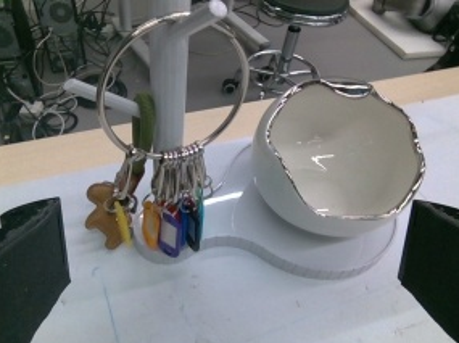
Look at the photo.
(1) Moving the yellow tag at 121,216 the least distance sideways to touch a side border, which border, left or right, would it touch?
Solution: Left
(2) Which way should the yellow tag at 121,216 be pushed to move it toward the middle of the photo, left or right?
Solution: Right
